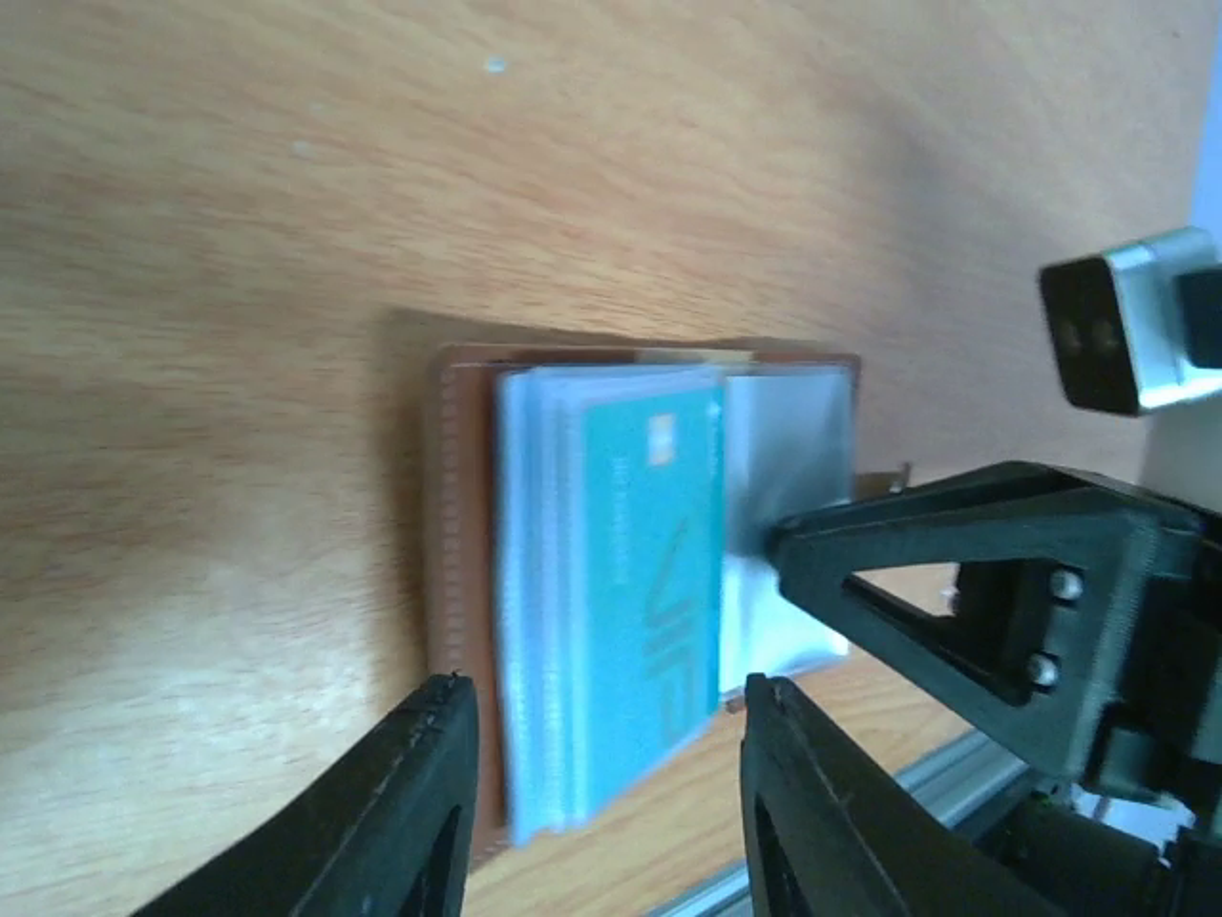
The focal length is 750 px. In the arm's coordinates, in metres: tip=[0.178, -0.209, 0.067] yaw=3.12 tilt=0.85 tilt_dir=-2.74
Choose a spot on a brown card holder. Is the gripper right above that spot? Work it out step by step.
Brown card holder: at (461, 386)
Spot straight below the gripper: (375, 601)
Error right in the image ~ 0.012 m
Error up in the image ~ 0.039 m
Image right, in the arm's axes = (cos(yaw), sin(yaw)) = (cos(3.12), sin(3.12)) = (-1.000, 0.022)
Image up, in the arm's axes = (-sin(yaw), cos(yaw)) = (-0.022, -1.000)
Move = error right * image right + error up * image up = 0.012 * (-1.000, 0.022) + 0.039 * (-0.022, -1.000) = (-0.013, -0.039) m
New position = tip + move = (0.178, -0.209) + (-0.013, -0.039) = (0.165, -0.248) m
Distance to move = sqrt((-0.013)**2 + (-0.039)**2) = 0.041 m
Lined up (within 0.02 m)? 0.041 >= 0.02, so no
